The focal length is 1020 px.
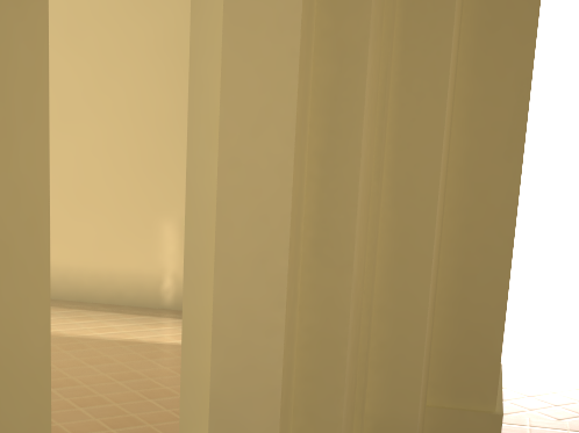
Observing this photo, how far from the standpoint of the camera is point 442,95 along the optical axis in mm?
5593

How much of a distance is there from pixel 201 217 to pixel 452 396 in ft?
8.23

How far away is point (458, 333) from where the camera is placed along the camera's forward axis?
6.68 meters

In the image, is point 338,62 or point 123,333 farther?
point 123,333

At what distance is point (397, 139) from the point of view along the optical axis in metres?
5.66

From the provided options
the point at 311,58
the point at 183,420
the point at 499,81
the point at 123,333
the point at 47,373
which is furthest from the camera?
the point at 123,333

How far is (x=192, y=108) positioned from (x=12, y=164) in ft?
14.9

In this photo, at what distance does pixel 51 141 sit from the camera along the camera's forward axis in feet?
39.0

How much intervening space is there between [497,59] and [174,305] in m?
6.19

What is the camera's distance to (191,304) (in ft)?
16.9

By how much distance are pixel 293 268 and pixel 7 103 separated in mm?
4280

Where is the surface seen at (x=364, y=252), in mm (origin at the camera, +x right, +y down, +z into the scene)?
(392, 193, 5412)

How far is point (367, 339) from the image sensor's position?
5591 mm

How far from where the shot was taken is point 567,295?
1421 centimetres

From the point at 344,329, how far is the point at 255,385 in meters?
0.56

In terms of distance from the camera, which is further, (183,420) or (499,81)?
(499,81)

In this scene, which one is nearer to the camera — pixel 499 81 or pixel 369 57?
pixel 369 57

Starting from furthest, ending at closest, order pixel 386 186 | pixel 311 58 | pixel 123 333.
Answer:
1. pixel 123 333
2. pixel 386 186
3. pixel 311 58

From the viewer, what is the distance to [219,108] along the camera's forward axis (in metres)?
5.04

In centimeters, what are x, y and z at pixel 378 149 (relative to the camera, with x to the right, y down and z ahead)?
(46, -34, 547)

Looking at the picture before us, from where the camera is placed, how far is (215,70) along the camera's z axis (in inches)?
198

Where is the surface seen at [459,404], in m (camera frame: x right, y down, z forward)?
(1.13, 1.24, 6.71)

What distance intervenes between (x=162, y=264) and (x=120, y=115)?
1.72 metres
